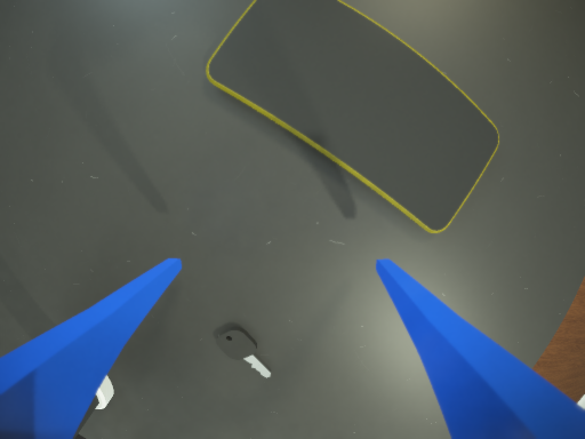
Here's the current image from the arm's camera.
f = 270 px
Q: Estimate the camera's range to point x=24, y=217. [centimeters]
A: Depth: 15.0 centimeters.
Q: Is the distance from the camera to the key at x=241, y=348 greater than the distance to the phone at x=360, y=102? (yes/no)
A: yes
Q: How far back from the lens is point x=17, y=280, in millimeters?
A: 170 millimeters, roughly.
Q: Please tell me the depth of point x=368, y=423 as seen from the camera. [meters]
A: That's 0.182 meters.
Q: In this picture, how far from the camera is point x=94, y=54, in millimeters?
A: Looks like 118 millimeters.
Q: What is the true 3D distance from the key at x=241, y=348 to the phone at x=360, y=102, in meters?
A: They're about 0.157 meters apart.
